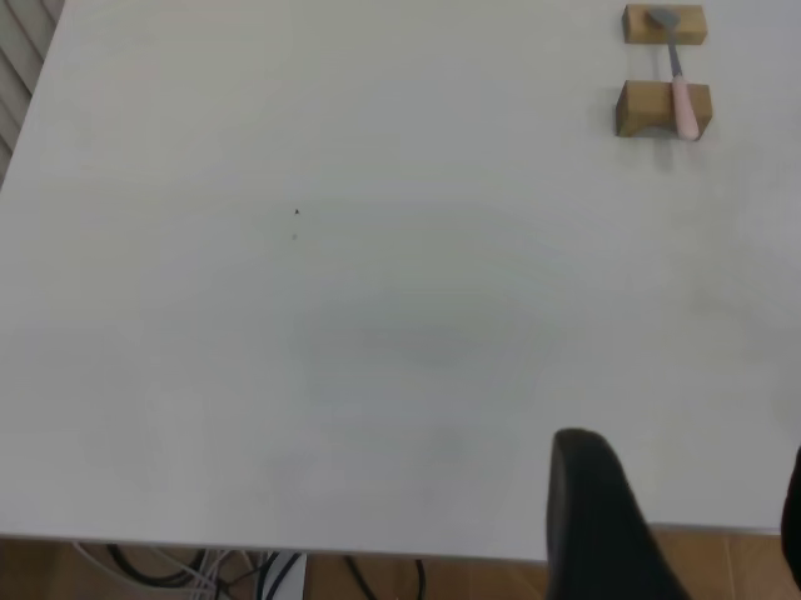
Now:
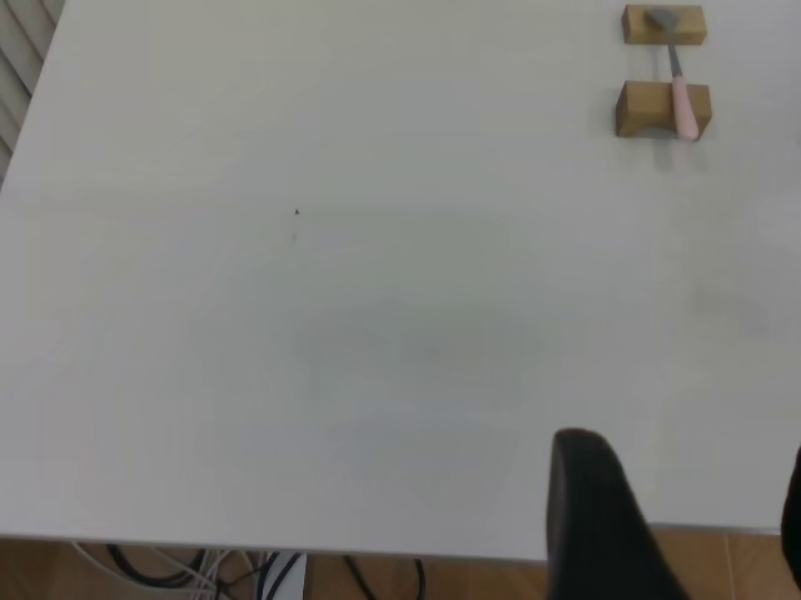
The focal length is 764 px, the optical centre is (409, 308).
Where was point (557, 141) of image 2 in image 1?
[557, 141]
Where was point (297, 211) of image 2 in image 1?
[297, 211]
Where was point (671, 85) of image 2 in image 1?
[671, 85]
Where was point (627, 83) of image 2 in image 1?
[627, 82]
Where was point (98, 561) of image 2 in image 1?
[98, 561]
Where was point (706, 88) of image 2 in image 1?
[706, 88]
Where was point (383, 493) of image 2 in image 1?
[382, 493]
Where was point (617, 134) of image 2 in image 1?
[617, 134]
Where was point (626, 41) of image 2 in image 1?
[626, 41]
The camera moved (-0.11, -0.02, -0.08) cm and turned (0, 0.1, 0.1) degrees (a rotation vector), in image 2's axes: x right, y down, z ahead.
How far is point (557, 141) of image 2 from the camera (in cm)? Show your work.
Match in image 1: (557, 141)
Lens distortion: small
With the camera's turn undone = (557, 141) rotated by (0, -0.1, -0.1) degrees = (555, 141)
Parallax in x = 555 − 557 = -2 px, too small to triangulate
Depth ≈ 57.9 cm
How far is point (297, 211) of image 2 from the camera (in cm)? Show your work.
Match in image 1: (297, 211)
Lens distortion: small
With the camera's turn undone = (297, 211) rotated by (0, -0.1, -0.1) degrees = (295, 211)
Parallax in x = 295 − 297 = -2 px, too small to triangulate
Depth ≈ 55.6 cm
